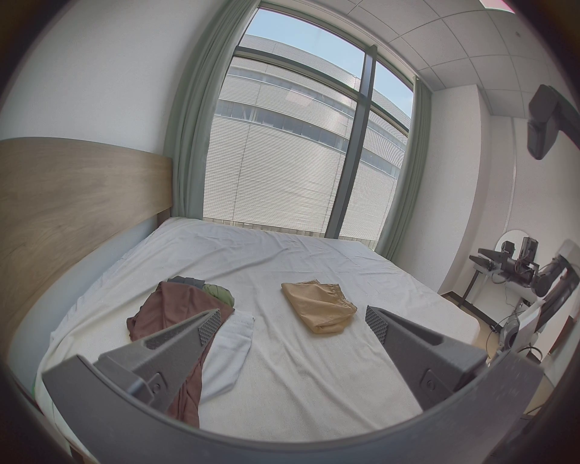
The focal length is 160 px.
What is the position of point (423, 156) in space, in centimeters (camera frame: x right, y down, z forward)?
(178.3, -102.2, 155.8)

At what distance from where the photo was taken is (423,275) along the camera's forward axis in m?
1.52

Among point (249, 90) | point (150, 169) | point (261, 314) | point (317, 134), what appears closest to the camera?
point (261, 314)

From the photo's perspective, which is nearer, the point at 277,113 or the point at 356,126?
the point at 277,113

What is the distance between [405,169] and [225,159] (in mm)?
2017

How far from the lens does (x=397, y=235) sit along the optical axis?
1.81m

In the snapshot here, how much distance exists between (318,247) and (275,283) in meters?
0.69

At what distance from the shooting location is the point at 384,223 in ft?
5.99

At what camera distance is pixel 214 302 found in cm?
42.5

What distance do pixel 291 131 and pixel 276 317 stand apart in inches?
58.84

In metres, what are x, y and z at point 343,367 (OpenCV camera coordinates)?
(0.153, 0.386, 0.350)

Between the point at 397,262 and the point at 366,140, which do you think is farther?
the point at 397,262

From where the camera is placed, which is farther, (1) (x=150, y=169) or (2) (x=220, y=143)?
(2) (x=220, y=143)

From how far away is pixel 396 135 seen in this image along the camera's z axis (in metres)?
1.66

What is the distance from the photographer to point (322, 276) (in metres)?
0.83

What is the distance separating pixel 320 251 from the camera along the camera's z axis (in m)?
1.20

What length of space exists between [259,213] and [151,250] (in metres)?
0.97

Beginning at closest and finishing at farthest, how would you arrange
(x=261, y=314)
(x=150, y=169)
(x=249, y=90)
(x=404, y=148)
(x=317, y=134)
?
1. (x=261, y=314)
2. (x=150, y=169)
3. (x=249, y=90)
4. (x=317, y=134)
5. (x=404, y=148)

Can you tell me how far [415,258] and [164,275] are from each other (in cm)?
237.9

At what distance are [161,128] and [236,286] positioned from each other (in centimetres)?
118.3

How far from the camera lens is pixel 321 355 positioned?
15.12 inches

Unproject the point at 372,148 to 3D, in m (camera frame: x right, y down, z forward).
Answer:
(0.968, -0.988, 1.575)

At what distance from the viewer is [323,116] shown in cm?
136.0
